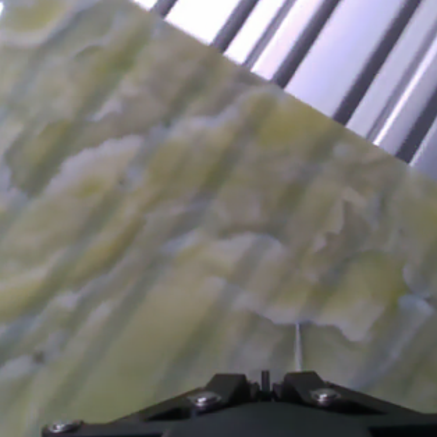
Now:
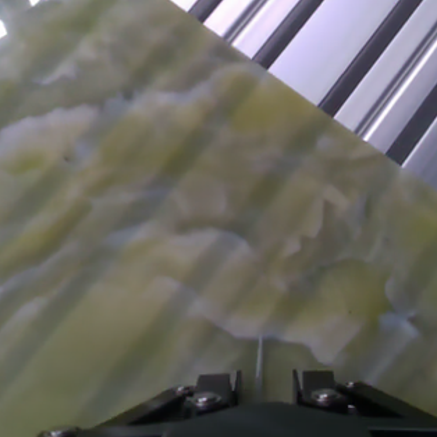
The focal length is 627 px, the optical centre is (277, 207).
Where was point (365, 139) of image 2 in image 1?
[375, 143]
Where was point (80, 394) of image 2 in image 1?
[149, 380]
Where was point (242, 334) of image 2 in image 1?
[282, 321]
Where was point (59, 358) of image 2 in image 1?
[129, 351]
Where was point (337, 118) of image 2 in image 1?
[349, 127]
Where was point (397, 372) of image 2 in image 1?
[417, 344]
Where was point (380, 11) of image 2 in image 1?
[382, 27]
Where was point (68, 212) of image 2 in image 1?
[126, 227]
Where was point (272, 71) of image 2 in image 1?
[288, 90]
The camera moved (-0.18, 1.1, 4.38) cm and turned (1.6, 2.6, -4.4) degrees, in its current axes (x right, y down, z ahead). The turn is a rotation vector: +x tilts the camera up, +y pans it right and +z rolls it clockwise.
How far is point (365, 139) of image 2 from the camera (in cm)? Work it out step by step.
Same point in image 1: (375, 143)
Lens distortion: small
With the camera's turn undone = (375, 143) rotated by (-1.6, -2.6, 4.4) degrees = (350, 168)
Disparity in y = 168 - 139 = 29 px
Pixels from centre = 168 - 207 = -39 px
Depth = (focal length × move down - pixels from centre × move ahead) / disparity = (627 × 1.1 - (-39) × 4.38) / 29 = (689.7 - (-170.82)) / 29 = 860.52 / 29 = 29.7 cm
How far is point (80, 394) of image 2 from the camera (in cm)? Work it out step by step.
Same point in image 1: (149, 380)
Lens distortion: small
With the camera's turn undone = (149, 380) rotated by (-1.6, -2.6, 4.4) degrees = (104, 389)
Disparity in x = 104 - 80 = 24 px
Pixels from centre = 104 - 277 = -173 px
Depth = (focal length × move right - pixels from centre × move ahead) / disparity = (627 × (-0.18) - (-173) × 4.38) / 24 = (-112.86 - (-757.74)) / 24 = 644.88 / 24 = 26.9 cm
